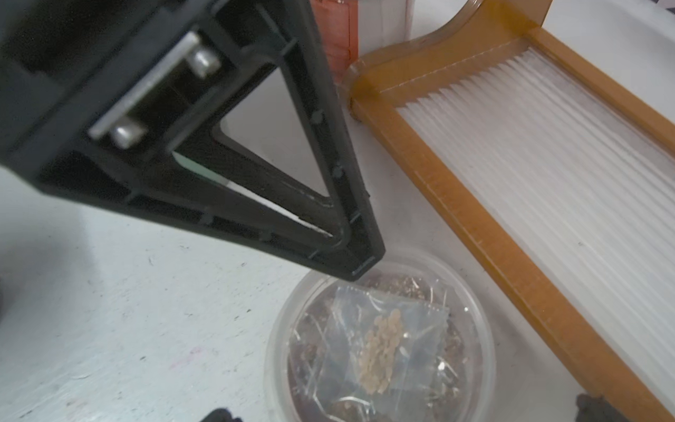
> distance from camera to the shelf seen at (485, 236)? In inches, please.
6.9 inches.
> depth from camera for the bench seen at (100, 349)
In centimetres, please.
17.0 centimetres.
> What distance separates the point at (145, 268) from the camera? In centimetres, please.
19.0 centimetres.
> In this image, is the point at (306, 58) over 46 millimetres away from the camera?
Yep.
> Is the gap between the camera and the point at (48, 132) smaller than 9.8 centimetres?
Yep.
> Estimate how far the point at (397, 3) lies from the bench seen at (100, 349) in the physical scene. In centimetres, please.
23.0 centimetres.
